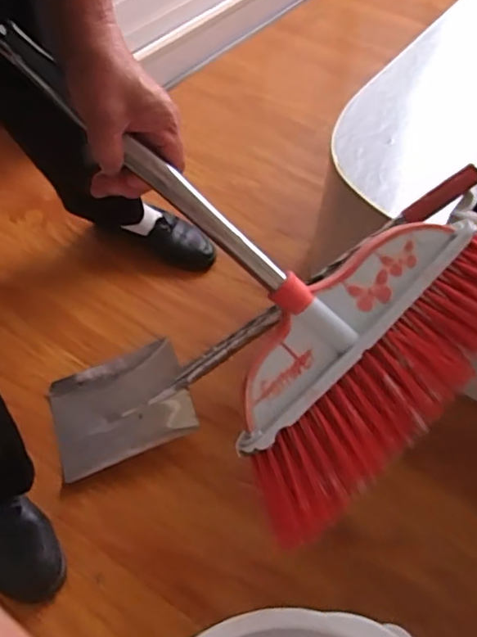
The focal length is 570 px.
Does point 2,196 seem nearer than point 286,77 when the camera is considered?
Yes

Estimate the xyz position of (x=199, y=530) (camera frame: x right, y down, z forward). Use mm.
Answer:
(-50, 270, 736)

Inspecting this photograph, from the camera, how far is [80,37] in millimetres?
375

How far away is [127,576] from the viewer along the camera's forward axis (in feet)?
2.29

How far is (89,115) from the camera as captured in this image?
1.267ft

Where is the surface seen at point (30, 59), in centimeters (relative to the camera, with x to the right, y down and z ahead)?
(-14.6, -18.2, 39.6)

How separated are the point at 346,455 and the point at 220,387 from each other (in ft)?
1.39

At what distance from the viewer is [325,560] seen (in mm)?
714

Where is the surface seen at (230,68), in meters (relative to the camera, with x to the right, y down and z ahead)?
(-0.023, -0.696, 1.573)

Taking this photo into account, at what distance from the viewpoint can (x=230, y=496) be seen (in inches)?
30.19

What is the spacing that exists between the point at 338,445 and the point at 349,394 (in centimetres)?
4.2

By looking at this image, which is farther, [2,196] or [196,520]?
[2,196]

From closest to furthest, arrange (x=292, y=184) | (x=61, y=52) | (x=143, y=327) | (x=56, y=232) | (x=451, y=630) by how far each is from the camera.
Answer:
(x=61, y=52)
(x=451, y=630)
(x=143, y=327)
(x=56, y=232)
(x=292, y=184)

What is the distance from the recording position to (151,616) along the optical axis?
0.67m

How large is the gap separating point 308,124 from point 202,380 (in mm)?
852

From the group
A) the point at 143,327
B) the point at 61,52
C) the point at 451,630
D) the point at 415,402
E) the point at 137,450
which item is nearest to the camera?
the point at 61,52

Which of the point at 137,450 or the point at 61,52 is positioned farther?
the point at 137,450

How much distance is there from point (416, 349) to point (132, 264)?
2.091 feet

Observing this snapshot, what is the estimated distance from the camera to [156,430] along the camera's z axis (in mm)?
798

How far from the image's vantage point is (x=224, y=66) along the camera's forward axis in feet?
5.15

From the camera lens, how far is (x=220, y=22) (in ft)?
5.22

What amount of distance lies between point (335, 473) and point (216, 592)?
0.32 meters
